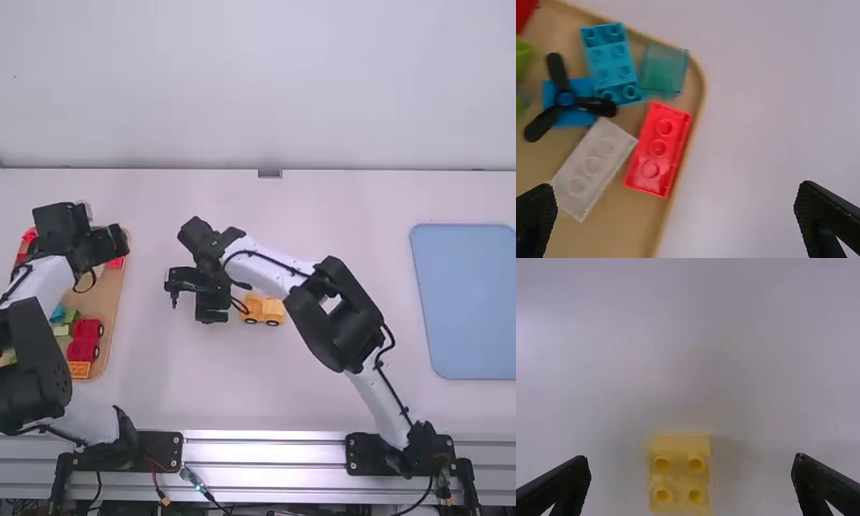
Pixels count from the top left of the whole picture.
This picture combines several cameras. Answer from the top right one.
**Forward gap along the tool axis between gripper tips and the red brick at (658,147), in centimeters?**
I'd say 8.3 centimeters.

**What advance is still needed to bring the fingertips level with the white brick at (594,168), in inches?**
2.6 inches from the fingertips.

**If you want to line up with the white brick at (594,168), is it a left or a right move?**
Left.

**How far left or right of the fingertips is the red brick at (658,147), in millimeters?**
Something like 13 millimeters to the left.

